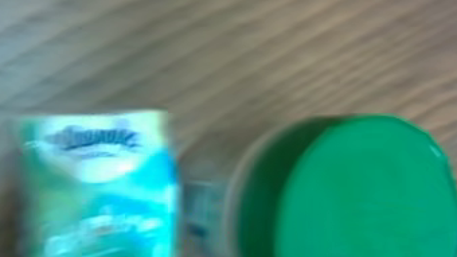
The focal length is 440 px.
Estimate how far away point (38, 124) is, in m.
0.140
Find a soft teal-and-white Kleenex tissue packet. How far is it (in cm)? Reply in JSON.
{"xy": [97, 156], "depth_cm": 14.5}
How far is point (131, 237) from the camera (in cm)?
15.0
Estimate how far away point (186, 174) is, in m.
0.191
